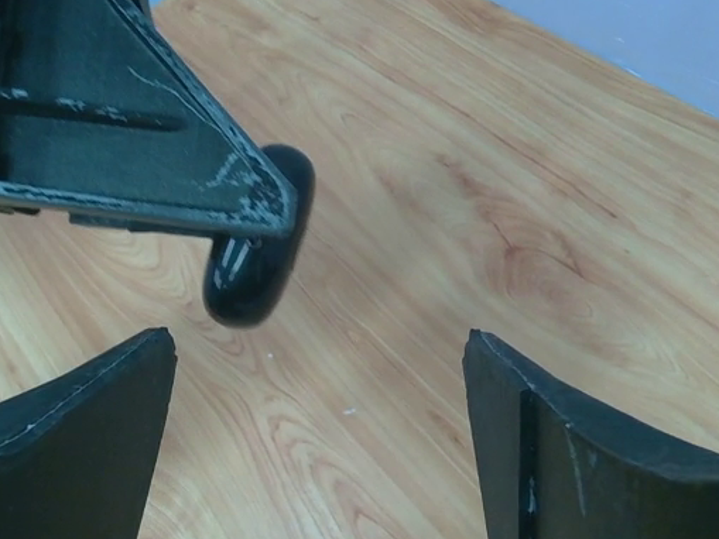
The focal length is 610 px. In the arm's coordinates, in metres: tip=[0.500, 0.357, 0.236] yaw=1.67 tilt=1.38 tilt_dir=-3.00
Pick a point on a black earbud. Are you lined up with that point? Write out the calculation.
Black earbud: pixel (252, 261)
Spot straight below the gripper: (415, 485)
Gap right in the image ≈ -0.014 m
Gap up in the image ≈ 0.021 m
Image right, in the arm's axes = (cos(yaw), sin(yaw)) = (cos(1.67), sin(1.67)) = (-0.099, 0.995)
Image up, in the arm's axes = (-sin(yaw), cos(yaw)) = (-0.995, -0.099)
Move = gap right × image right + gap up × image up = -0.014 × (-0.099, 0.995) + 0.021 × (-0.995, -0.099) = (-0.020, -0.016) m
New position = tip + move = (0.500, 0.357) + (-0.020, -0.016) = (0.480, 0.341) m
Distance to move = √((-0.020)² + (-0.016)²) = 0.026 m
Lined up (within 0.02 m)? 0.026 ≥ 0.02, so no
